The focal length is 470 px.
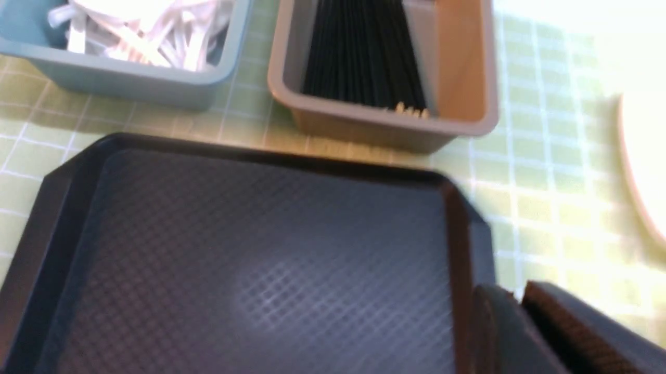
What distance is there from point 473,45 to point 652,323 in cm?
35.9

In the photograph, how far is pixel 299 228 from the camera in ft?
1.590

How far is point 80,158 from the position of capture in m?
0.465

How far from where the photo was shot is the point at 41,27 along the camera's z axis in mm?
480

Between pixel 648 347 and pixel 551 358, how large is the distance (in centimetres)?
1.9

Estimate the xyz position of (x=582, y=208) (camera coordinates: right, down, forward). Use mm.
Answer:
(297, 19, 559)

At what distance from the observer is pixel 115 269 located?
43.7cm

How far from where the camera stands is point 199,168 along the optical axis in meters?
0.497

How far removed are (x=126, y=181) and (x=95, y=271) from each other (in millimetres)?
97

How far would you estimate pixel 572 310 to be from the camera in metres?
0.103

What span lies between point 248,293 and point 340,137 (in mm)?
195

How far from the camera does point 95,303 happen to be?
0.420 meters

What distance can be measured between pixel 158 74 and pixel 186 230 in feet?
0.498

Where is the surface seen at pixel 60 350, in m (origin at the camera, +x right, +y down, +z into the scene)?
(-0.228, 0.134, 0.398)

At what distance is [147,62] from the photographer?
48.5 cm

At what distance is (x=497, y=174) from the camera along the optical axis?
1.847ft

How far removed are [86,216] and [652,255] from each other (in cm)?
61.2

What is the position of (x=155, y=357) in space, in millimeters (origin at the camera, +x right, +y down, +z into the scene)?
(-151, 143, 408)
